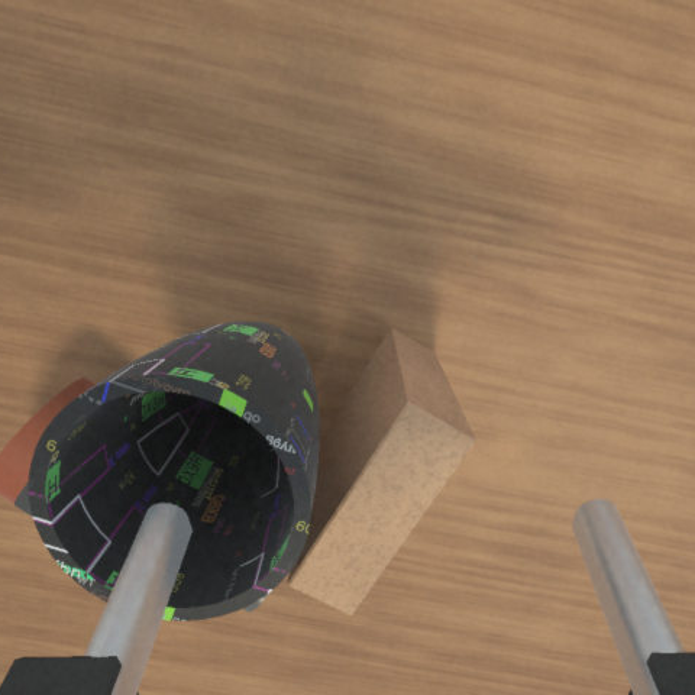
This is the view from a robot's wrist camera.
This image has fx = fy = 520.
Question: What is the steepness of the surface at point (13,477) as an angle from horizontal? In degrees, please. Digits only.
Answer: 4

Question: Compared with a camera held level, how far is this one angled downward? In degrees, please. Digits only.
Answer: 74

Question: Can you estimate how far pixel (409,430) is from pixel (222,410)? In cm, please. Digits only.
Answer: 12.7

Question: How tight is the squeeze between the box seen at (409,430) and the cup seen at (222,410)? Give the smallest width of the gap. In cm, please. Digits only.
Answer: 0.7

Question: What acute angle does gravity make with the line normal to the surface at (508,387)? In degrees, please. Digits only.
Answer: 0

